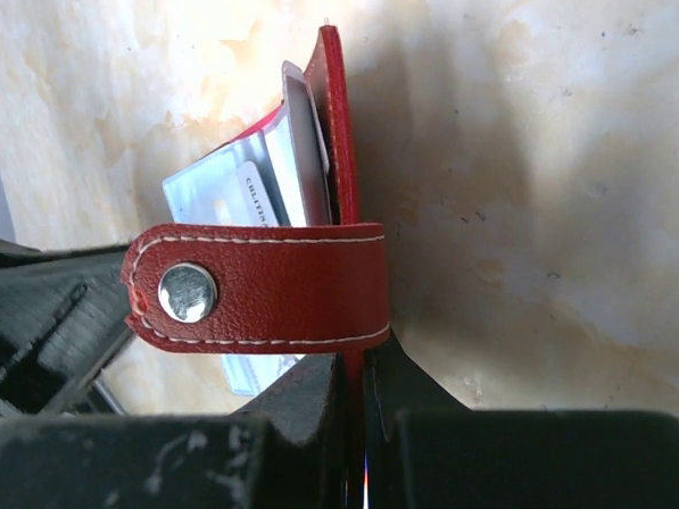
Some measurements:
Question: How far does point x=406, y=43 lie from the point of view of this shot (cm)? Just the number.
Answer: 12.1

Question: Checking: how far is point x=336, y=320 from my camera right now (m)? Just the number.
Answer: 0.085

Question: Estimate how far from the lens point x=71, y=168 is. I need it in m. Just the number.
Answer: 0.351

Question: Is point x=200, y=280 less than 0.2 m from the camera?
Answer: yes

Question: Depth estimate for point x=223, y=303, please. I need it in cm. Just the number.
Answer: 8.3

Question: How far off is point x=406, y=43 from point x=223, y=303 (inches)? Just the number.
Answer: 3.1

